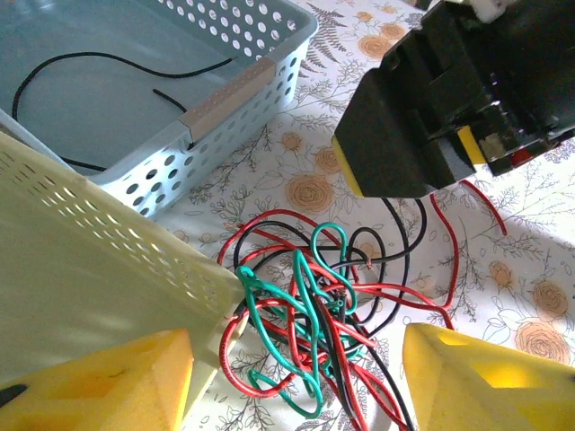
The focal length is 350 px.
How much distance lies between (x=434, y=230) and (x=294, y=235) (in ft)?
0.38

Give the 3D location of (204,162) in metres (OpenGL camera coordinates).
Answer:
(-0.064, 0.040, -0.261)

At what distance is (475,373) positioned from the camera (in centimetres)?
6.7

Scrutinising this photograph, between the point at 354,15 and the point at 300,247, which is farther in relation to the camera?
the point at 354,15

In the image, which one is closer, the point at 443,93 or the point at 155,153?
the point at 443,93

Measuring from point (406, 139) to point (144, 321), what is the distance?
18.9cm

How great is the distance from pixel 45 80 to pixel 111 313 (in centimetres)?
23.0

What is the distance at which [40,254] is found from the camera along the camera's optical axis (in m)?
0.23

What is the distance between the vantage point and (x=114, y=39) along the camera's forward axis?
0.35 metres

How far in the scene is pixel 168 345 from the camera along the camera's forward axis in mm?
80

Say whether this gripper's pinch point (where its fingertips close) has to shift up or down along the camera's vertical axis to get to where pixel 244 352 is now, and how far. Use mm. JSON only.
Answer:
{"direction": "down", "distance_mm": 53}

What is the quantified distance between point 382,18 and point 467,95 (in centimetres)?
36.1

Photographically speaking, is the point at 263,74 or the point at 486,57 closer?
the point at 486,57

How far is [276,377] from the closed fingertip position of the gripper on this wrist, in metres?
0.14

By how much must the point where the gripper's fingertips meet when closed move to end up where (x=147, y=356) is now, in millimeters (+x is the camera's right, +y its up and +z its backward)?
(-33, 4, 19)

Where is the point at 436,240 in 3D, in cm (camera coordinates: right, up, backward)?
(11.6, -1.9, -27.8)

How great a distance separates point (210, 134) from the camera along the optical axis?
0.24 m

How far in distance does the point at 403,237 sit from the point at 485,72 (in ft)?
0.55

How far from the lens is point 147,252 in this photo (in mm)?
192

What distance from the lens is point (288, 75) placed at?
289 millimetres

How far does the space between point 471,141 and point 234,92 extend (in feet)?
0.47

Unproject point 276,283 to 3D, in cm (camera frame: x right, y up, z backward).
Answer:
(-1.0, -4.7, -24.7)

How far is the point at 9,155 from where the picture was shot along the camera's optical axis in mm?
189

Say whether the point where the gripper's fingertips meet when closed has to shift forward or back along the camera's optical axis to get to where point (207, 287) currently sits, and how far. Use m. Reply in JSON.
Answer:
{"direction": "forward", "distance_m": 0.086}

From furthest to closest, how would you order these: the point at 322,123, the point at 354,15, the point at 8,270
the point at 354,15 → the point at 322,123 → the point at 8,270

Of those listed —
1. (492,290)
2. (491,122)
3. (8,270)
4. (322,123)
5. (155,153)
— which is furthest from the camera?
(322,123)

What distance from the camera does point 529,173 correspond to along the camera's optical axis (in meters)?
0.32
